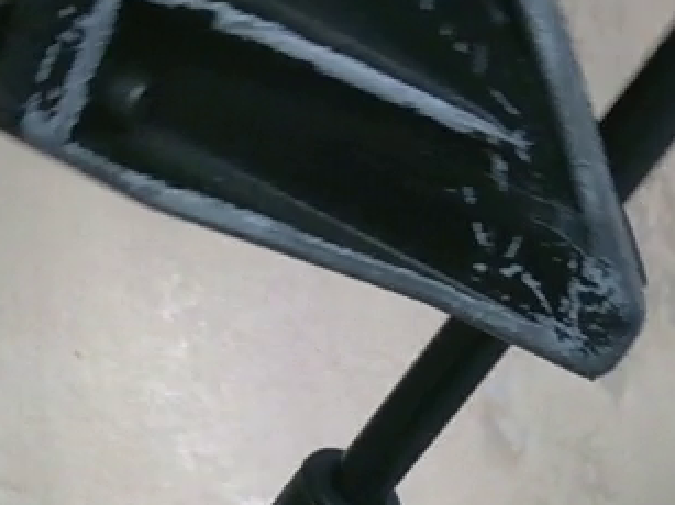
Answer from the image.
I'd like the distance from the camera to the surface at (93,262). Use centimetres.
Close to 38.4 centimetres.

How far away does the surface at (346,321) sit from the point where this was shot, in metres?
Depth: 0.427 metres.

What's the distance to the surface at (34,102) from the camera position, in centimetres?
It's roughly 11.1 centimetres from the lens.

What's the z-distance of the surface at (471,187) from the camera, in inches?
Looks like 4.9 inches.

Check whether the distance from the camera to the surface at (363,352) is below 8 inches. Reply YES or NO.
NO.

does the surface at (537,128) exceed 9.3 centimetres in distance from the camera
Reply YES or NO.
YES.

